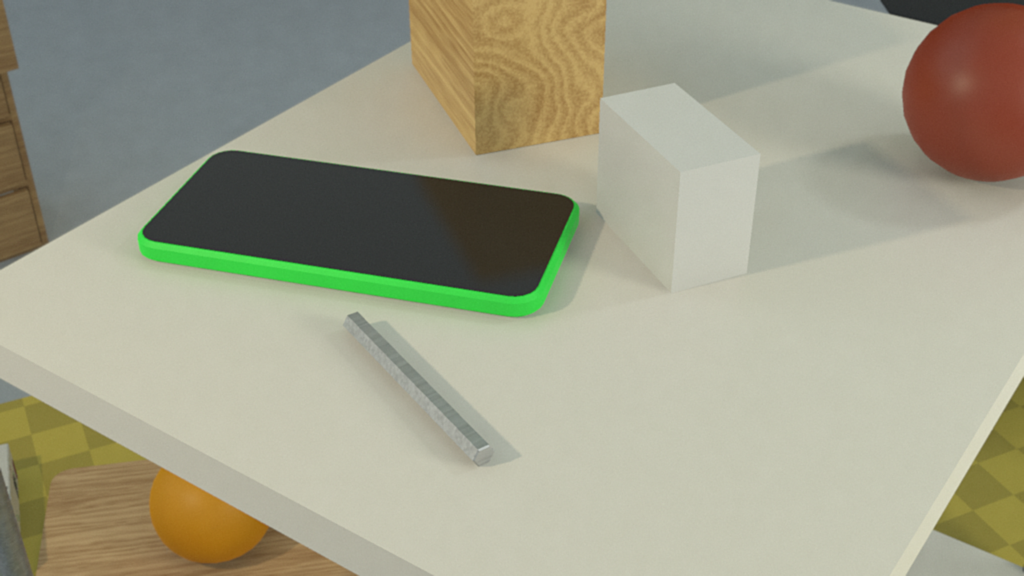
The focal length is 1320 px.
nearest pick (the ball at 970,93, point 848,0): ball at 970,93
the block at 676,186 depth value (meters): 0.425
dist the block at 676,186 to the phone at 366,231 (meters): 0.112
